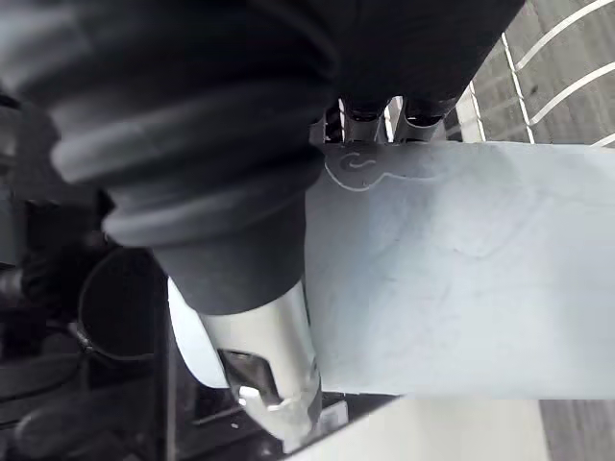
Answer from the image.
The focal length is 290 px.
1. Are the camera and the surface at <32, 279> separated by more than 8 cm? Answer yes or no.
Yes
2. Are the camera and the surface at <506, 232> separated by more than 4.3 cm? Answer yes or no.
Yes
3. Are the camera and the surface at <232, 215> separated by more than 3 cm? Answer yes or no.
Yes
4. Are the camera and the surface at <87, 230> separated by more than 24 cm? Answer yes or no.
No
